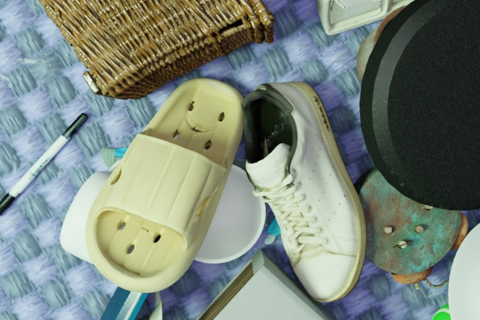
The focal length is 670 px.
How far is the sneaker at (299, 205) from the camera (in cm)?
69.1
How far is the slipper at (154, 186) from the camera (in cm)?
65.6
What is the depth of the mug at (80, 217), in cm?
70.7
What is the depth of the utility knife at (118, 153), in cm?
74.8
